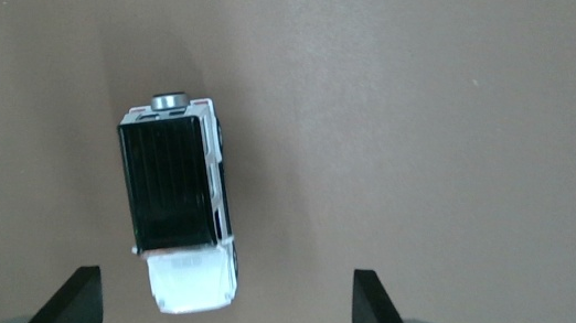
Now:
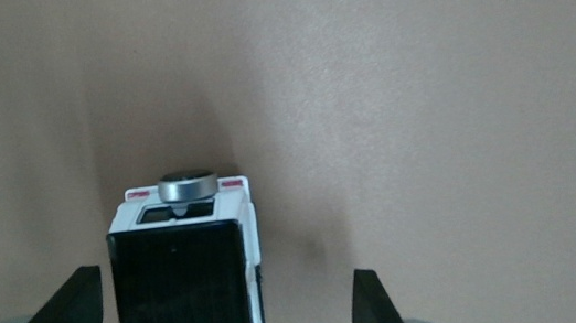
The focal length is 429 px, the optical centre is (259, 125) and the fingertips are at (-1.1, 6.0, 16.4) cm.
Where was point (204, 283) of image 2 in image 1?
[177, 154]
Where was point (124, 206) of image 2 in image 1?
[128, 114]
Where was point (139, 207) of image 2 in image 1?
[138, 114]
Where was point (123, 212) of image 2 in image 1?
[127, 117]
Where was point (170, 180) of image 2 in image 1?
[157, 96]
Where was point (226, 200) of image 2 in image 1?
[193, 109]
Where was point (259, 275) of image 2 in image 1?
[222, 169]
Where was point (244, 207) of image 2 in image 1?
[206, 113]
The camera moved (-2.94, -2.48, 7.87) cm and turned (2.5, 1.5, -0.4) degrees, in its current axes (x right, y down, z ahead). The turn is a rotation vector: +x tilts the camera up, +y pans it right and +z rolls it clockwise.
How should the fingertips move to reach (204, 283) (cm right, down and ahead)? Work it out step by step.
In image 1: (177, 154)
Lens distortion: small
Corrected for the turn = (177, 154) rotated by (-2.5, -1.5, 0.4) degrees = (165, 172)
Disparity in y = 172 - 283 = -111 px
Pixels from centre = 172 - 125 = 47 px
Depth = (focal length * move down - pixels from centre * move ahead) / disparity = (429 * (-2.48) - 47 * 7.87) / (-111) = (-1063.92 - 369.89) / (-111) = -1433.81 / (-111) = 12.9 cm
Right of the camera = (x - centre x) * depth / focal length = (204 - 259) * 12.9 / 429 = -1.7 cm
Down from the camera = (y - centre y) * depth / focal length = (283 - 125) * 12.9 / 429 = 4.8 cm
From the fingertips = (right, down, depth) - fingertips = (-1.7, 4.8, 12.9) - (-1.1, 6.0, 16.4) = (-0.6, -1.2, -3.5) cm
Is that point where the fingertips would close? maybe
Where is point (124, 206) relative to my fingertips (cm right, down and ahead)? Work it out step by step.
In image 1: (128, 114)
Lens distortion: small
Corrected for the turn = (128, 114) rotated by (-2.5, -1.5, 0.4) degrees = (116, 132)
Disparity in y = 132 - 206 = -74 px
Pixels from centre = 132 - 125 = 7 px
Depth = (focal length * move down - pixels from centre * move ahead) / disparity = (429 * (-2.48) - 7 * 7.87) / (-74) = (-1063.92 - 55.09) / (-74) = -1119.01 / (-74) = 15.1 cm
Right of the camera = (x - centre x) * depth / focal length = (124 - 259) * 15.1 / 429 = -4.8 cm
Down from the camera = (y - centre y) * depth / focal length = (206 - 125) * 15.1 / 429 = 2.9 cm
From the fingertips = (right, down, depth) - fingertips = (-4.8, 2.9, 15.1) - (-1.1, 6.0, 16.4) = (-3.7, -3.1, -1.3) cm
Is that point where the fingertips would close? no
